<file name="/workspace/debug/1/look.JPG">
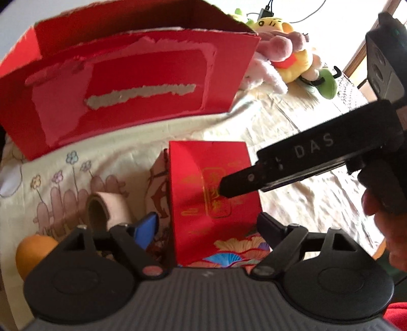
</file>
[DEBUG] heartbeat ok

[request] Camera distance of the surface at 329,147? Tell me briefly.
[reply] 80 millimetres, roughly.
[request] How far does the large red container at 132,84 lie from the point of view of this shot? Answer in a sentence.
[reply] The large red container at 132,84 sits about 160 millimetres away.
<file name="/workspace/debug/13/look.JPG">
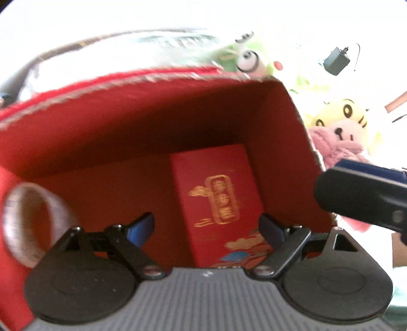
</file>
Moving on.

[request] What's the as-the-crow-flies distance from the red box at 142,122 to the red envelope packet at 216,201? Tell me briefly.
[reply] approx 97 millimetres
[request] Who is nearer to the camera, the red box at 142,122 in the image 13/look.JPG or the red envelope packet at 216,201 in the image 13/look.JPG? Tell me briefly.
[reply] Looks like the red box.
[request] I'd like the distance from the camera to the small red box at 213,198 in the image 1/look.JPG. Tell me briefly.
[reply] Estimated at 152 millimetres.
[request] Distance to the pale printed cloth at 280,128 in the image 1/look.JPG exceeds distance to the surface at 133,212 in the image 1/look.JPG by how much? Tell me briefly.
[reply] Around 114 millimetres deeper.
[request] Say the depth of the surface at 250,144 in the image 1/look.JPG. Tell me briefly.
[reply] 255 millimetres from the camera.
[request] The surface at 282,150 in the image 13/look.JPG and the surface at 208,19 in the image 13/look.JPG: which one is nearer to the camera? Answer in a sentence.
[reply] It's the surface at 282,150 in the image 13/look.JPG.
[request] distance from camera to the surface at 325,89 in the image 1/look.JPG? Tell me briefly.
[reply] Roughly 352 millimetres from the viewpoint.
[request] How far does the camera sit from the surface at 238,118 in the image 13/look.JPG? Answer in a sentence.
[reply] The camera is 174 millimetres from the surface at 238,118 in the image 13/look.JPG.
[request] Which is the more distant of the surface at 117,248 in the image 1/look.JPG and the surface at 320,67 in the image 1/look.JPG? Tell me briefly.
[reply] The surface at 320,67 in the image 1/look.JPG.
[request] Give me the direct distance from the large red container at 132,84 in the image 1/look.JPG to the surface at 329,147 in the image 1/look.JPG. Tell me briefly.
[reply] approx 172 millimetres
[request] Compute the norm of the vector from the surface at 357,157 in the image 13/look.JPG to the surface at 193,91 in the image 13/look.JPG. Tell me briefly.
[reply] About 211 millimetres.
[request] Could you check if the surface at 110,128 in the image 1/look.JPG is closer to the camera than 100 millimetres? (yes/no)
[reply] No
